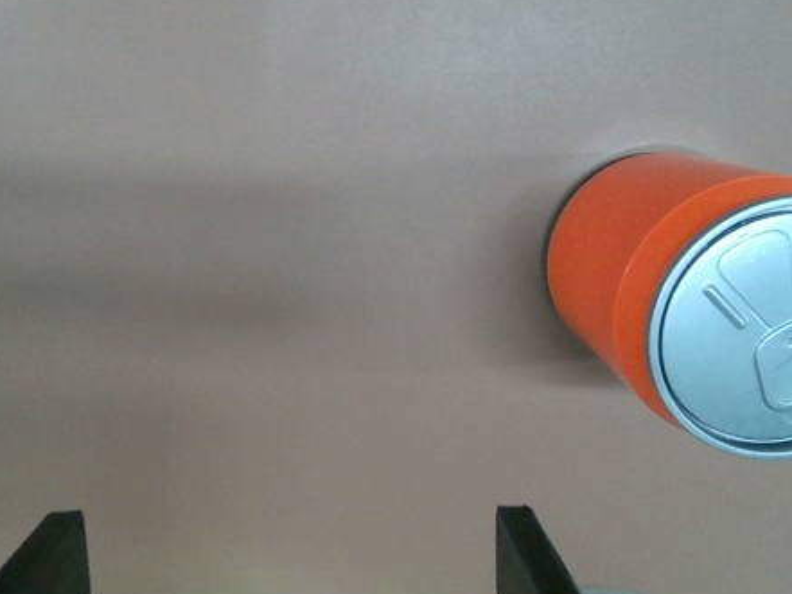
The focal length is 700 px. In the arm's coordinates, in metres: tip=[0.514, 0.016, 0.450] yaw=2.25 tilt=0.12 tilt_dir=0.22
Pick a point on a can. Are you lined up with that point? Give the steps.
Can: pixel (739, 293)
Where the gripper would land: (348, 216)
Error right in the picture ≈ 0.236 m
Error up in the picture ≈ -0.015 m
Picture right, in the arm's axes = (cos(yaw), sin(yaw)) = (cos(2.25), sin(2.25)) = (-0.628, 0.778)
Picture up, in the arm's axes = (-sin(yaw), cos(yaw)) = (-0.778, -0.628)
Move = error right × picture right + error up × picture up = 0.236 × (-0.628, 0.778) + (-0.015) × (-0.778, -0.628) = (-0.137, 0.193) m
Target = tip + move = (0.514, 0.016) + (-0.137, 0.193) = (0.377, 0.209) m
Length of the move = √((-0.137)² + 0.193²) = 0.237 m
Lined up (within 0.02 m)? 0.237 ≥ 0.02, so no
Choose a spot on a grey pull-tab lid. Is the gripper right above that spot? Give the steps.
Grey pull-tab lid: pixel (778, 325)
Where the gripper would land: (348, 216)
Error right in the picture ≈ 0.261 m
Error up in the picture ≈ -0.036 m
Picture right, in the arm's axes = (cos(yaw), sin(yaw)) = (cos(2.25), sin(2.25)) = (-0.628, 0.778)
Picture up, in the arm's axes = (-sin(yaw), cos(yaw)) = (-0.778, -0.628)
Move = error right × picture right + error up × picture up = 0.261 × (-0.628, 0.778) + (-0.036) × (-0.778, -0.628) = (-0.136, 0.226) m
Target = tip + move = (0.514, 0.016) + (-0.136, 0.226) = (0.378, 0.242) m
Length of the move = √((-0.136)² + 0.226²) = 0.264 m
Lined up (within 0.02 m)? 0.264 ≥ 0.02, so no
